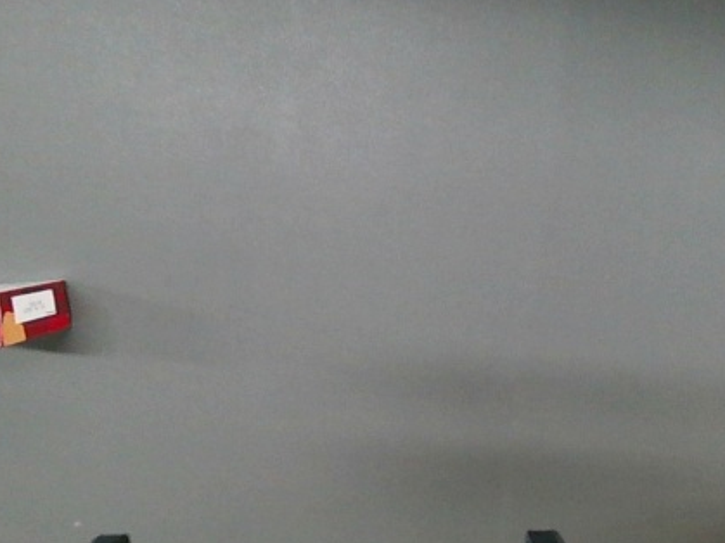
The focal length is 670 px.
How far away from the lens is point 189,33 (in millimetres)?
543

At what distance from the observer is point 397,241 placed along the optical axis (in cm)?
54.9

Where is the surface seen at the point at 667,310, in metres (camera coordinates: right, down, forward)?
(0.249, 0.032, 0.542)

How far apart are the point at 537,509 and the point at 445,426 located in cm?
11.0

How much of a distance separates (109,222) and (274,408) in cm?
20.7

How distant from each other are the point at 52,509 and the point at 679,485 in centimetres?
55.4

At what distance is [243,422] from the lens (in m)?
0.574

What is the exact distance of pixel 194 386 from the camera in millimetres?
573

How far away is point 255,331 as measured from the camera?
1.852ft

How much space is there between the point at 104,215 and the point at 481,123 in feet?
1.036

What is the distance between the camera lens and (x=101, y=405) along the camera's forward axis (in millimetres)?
580

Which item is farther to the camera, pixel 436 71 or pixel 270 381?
pixel 270 381

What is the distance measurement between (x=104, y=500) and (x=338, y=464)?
8.44 inches

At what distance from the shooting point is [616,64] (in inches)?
20.69

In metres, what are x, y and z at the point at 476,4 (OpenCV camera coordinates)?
(0.087, -0.203, 0.528)

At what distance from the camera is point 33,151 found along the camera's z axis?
56.0cm

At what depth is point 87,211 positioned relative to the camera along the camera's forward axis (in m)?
0.562

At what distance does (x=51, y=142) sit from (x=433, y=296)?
0.336m

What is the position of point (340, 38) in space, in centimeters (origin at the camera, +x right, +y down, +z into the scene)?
(-1.7, -18.0, 53.6)
